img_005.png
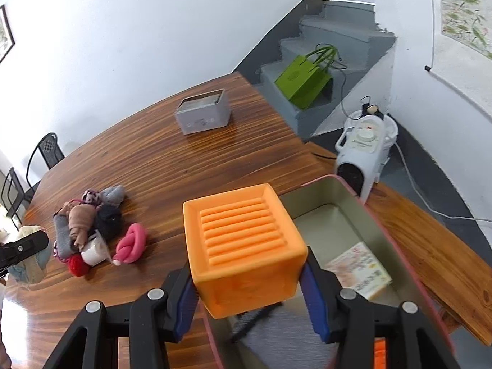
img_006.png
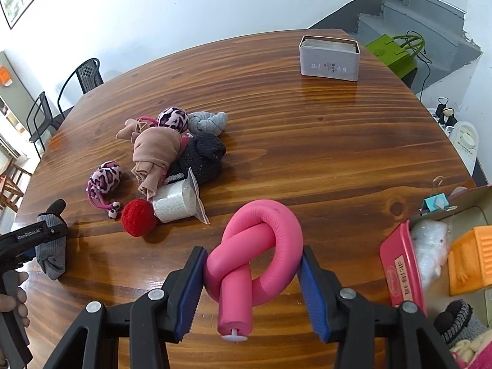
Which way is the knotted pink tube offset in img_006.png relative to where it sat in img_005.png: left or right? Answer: right
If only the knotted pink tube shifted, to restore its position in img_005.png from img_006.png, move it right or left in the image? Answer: left
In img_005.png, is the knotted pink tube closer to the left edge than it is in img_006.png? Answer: yes
